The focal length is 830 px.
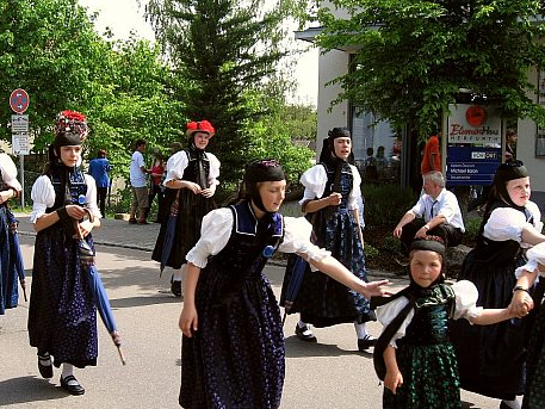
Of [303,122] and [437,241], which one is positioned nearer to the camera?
[437,241]

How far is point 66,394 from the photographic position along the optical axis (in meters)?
5.95

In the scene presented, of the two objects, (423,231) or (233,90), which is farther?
(233,90)

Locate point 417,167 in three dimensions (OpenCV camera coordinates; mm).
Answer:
(3298, -838, 18918)

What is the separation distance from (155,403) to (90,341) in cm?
65

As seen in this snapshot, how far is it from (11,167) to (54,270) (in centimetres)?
193

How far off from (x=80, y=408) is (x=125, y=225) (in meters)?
12.8

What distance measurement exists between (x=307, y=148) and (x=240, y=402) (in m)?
29.0

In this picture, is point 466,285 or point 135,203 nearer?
point 466,285

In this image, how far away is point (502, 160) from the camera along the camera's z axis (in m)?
13.2

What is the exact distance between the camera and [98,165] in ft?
66.6

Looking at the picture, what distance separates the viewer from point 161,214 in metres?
10.5

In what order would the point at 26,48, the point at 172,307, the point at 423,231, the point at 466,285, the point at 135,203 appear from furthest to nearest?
the point at 26,48 → the point at 135,203 → the point at 172,307 → the point at 423,231 → the point at 466,285

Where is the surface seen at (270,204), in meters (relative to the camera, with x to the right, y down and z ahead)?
(-0.01, 0.00, 4.34)

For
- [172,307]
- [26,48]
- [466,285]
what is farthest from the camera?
[26,48]

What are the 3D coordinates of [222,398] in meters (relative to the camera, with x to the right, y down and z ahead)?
(-0.26, 1.01, 4.31)

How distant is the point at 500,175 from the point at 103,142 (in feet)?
69.5

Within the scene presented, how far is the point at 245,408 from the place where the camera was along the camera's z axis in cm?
436

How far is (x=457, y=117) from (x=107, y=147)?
1507 centimetres

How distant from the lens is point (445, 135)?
13.2 metres

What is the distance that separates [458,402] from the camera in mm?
4106

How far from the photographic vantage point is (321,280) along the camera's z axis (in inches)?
288

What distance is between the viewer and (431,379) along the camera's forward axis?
160 inches
